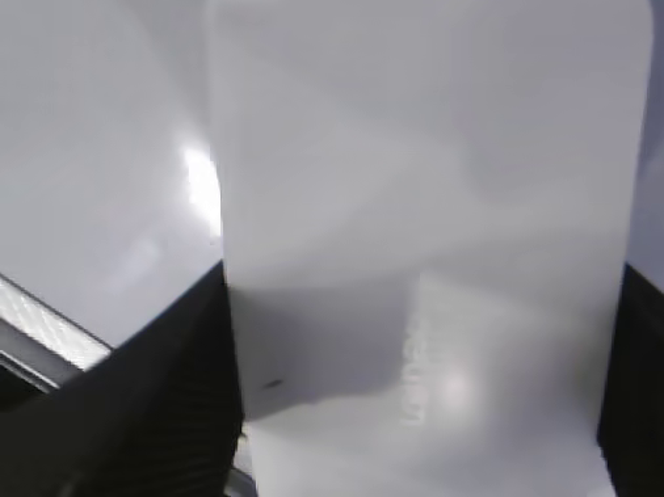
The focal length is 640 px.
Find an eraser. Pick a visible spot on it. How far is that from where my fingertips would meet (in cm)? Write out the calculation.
Where the fingertips would meet: pixel (416, 293), depth ~ 12.1 cm
Eraser: pixel (427, 169), depth ~ 9.5 cm
Ahead = object depth - fingertip depth = 9.5 - 12.1 = -2.6 cm
Right of the fingertips ~ 0.2 cm
Down from the fingertips ~ -2.4 cm
Total distance = sqrt(ahead**2 + right**2 + down**2) = sqrt((-2.6)**2 + 0.2**2 + (-2.4)**2) = 3.5 cm
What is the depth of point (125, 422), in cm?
6.9
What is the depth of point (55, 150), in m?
0.145
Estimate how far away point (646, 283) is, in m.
0.103
